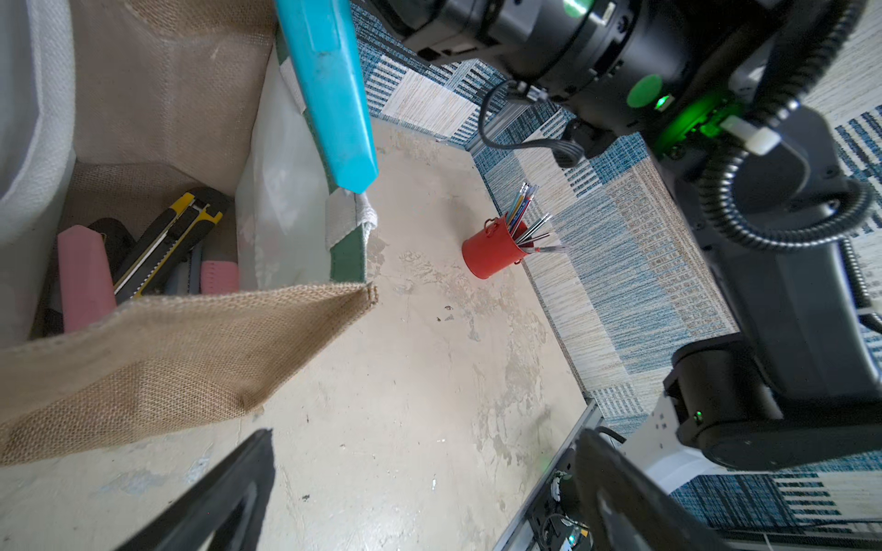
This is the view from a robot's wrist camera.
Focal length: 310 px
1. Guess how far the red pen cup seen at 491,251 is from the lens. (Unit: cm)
62.5 cm
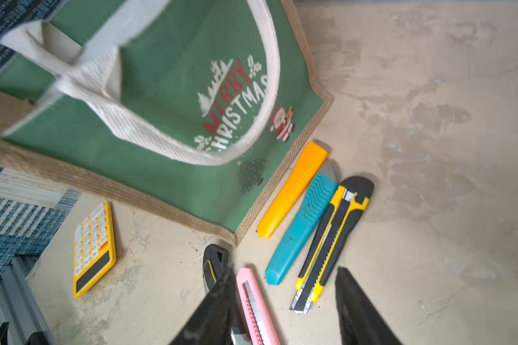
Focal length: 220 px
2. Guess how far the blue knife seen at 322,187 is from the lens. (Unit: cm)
28.1 cm
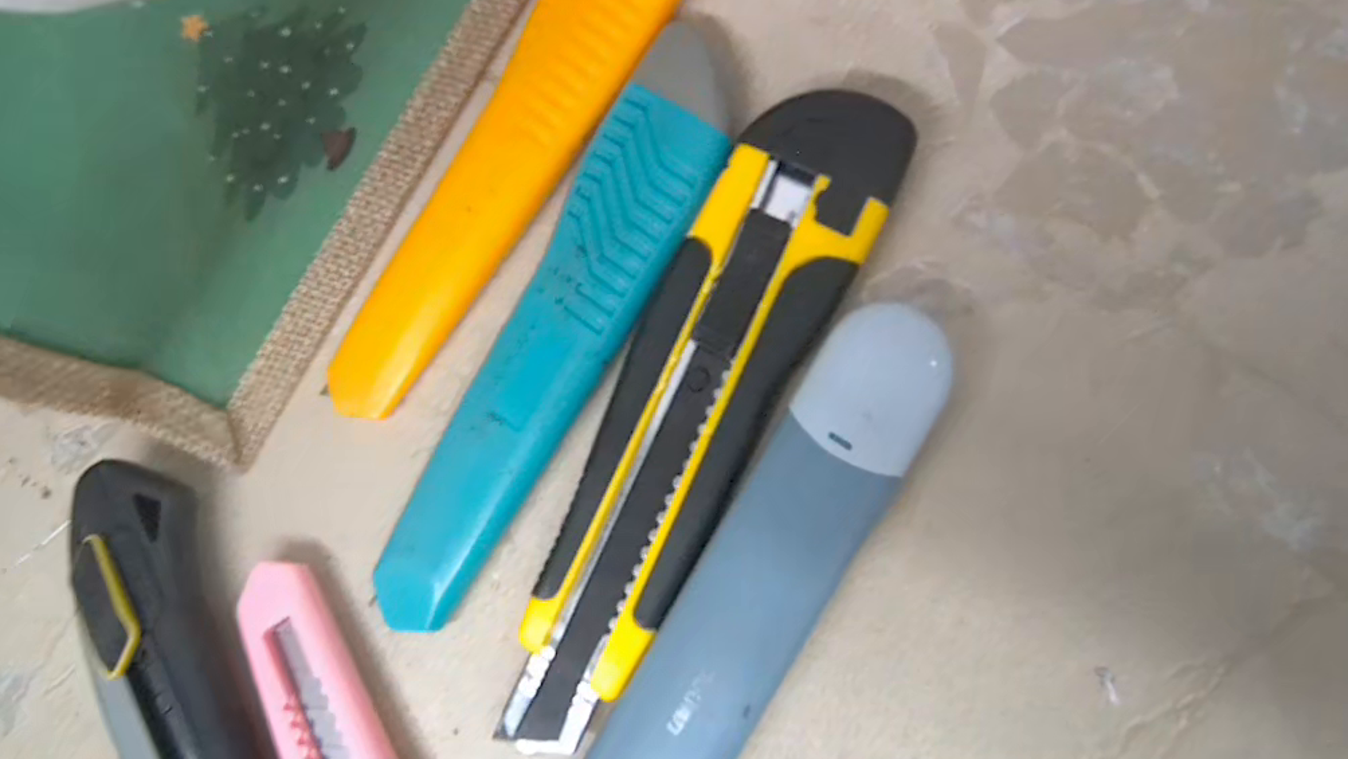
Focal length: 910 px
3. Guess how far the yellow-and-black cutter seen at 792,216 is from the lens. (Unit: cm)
21.0 cm
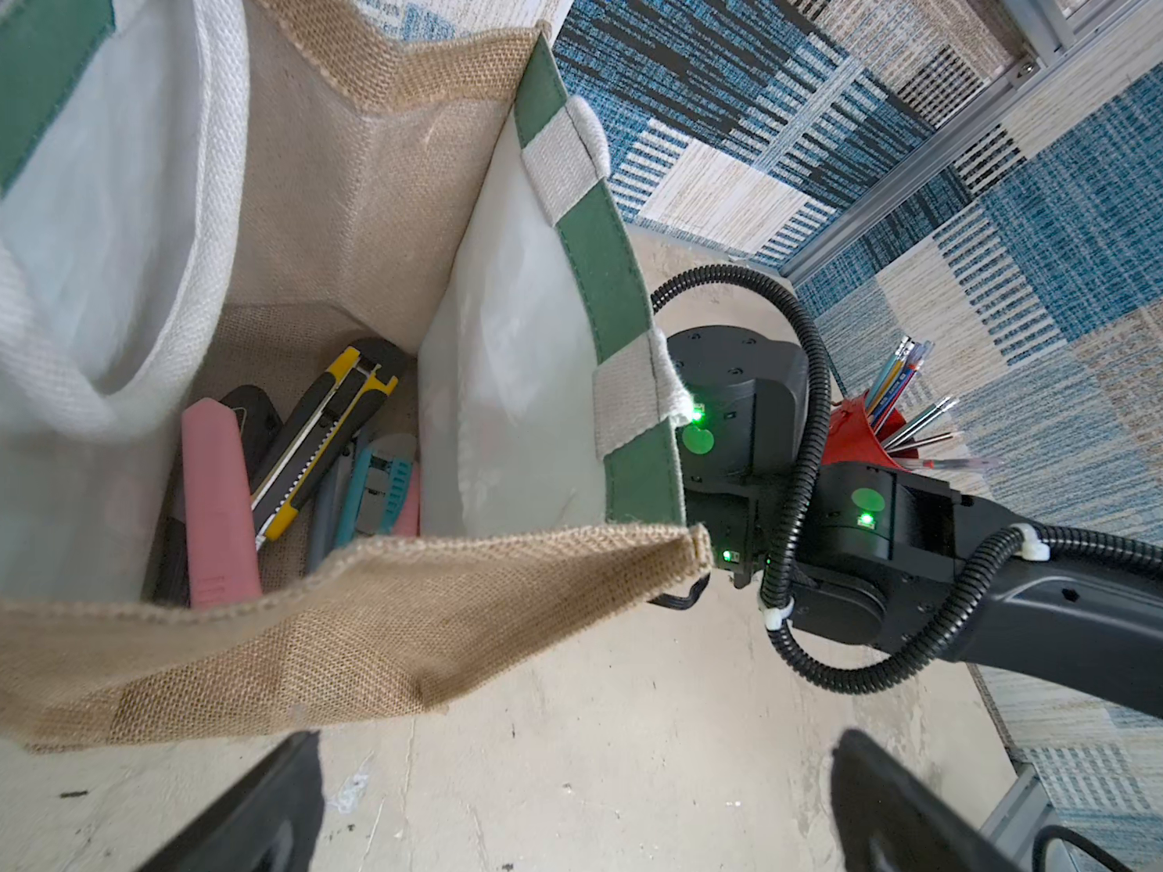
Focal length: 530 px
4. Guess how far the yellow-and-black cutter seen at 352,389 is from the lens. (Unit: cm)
33.6 cm
